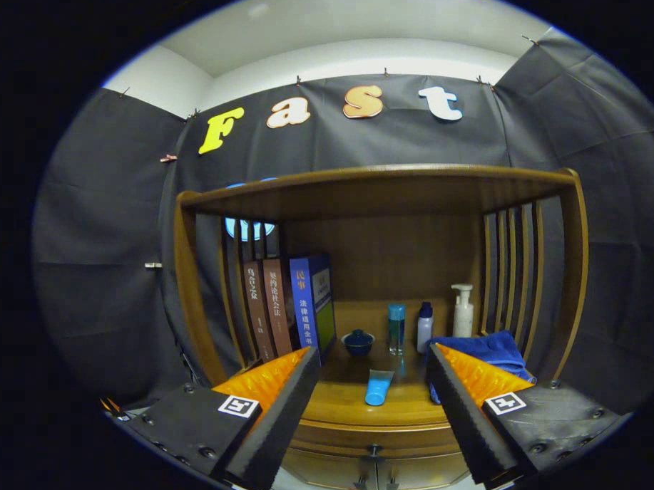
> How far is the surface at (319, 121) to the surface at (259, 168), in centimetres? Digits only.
39.9
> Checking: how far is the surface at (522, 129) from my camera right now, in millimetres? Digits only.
659
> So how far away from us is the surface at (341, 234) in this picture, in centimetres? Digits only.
58.1
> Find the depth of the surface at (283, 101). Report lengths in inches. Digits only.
43.2
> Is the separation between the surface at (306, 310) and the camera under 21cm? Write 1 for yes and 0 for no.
0
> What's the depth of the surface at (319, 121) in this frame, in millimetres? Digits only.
1018
